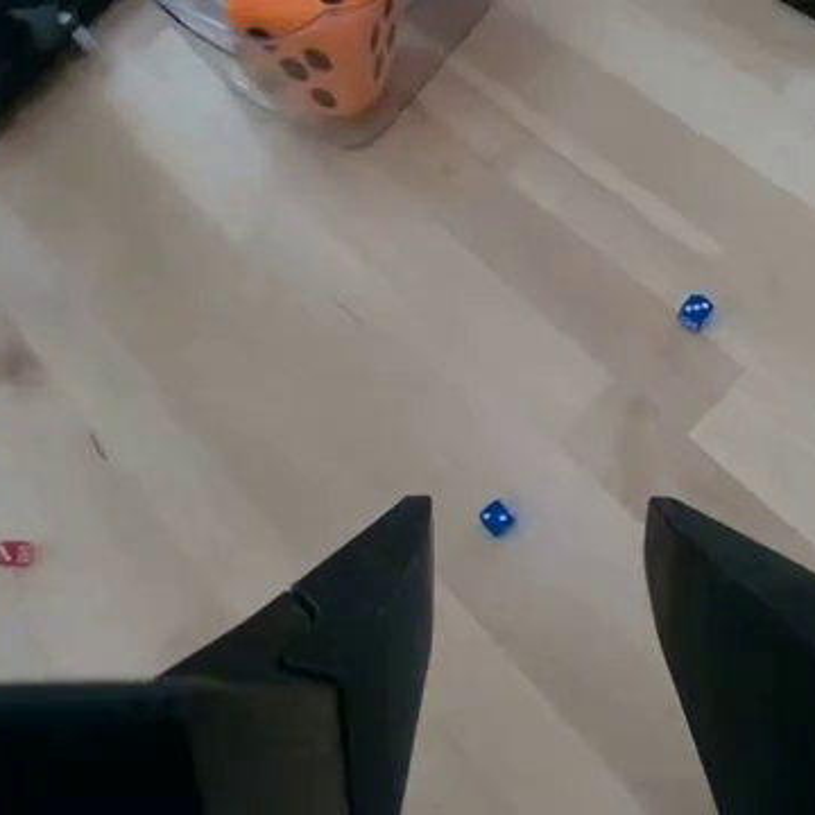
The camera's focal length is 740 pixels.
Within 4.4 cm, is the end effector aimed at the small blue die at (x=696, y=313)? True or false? False.
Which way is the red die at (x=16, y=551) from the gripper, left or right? Left.
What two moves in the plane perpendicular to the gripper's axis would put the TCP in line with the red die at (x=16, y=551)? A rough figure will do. Left by 11 in, down by 7 in.
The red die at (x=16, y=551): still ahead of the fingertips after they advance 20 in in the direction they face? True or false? False.
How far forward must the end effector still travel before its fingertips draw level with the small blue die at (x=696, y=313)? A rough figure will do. 11 in.
